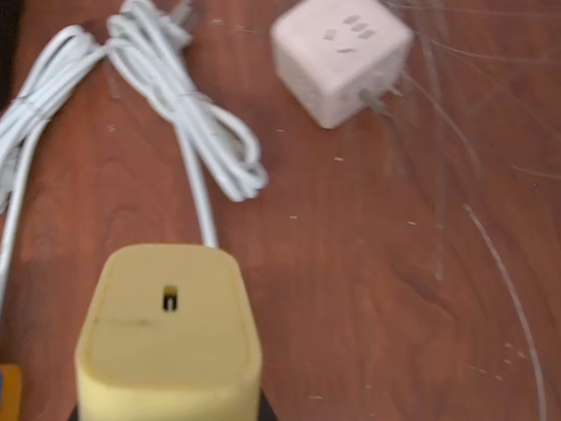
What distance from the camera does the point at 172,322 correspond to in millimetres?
65

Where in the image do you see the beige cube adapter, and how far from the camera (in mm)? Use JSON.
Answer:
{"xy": [339, 49], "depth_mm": 251}

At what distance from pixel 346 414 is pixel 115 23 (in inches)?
11.54

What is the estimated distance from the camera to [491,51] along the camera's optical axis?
12.15 inches

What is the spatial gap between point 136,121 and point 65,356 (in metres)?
0.168

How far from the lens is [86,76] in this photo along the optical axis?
318 millimetres

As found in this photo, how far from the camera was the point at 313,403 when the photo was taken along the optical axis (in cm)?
25.6

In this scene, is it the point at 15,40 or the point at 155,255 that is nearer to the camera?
the point at 155,255

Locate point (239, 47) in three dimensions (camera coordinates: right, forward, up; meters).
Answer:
(-0.034, 0.319, 0.120)

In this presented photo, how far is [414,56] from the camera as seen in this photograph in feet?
1.016

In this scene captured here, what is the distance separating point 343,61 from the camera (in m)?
0.250

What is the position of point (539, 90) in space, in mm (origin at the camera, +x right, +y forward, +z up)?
(154, 300, 71)

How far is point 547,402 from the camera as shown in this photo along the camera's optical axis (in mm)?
258

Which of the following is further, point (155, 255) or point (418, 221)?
point (418, 221)

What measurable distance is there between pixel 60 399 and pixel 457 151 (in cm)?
29.5

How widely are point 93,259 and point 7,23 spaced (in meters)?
0.220

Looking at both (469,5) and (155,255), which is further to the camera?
(469,5)

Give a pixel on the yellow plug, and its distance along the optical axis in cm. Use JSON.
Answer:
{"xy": [170, 351], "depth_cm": 6.0}

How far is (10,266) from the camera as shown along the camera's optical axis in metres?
0.279
